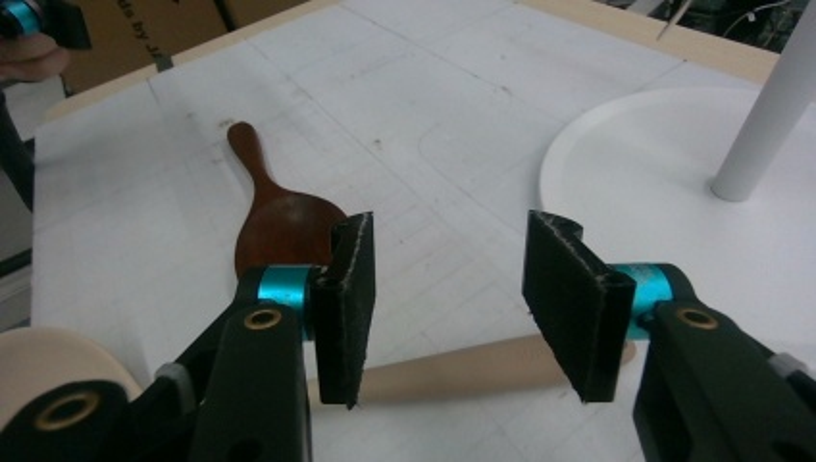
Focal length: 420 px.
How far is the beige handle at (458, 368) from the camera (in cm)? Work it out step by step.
True size ≈ 1.8 cm
Edge pixels: (456, 352), (463, 395)
Apparent size = √((463 − 456)² + (395 − 352)²) = 44 px
Depth = focal length × true size / apparent size = 420 × 1.8 / 44 = 17.2 cm
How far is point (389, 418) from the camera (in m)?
0.191
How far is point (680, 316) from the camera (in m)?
0.066
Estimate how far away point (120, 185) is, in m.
0.348
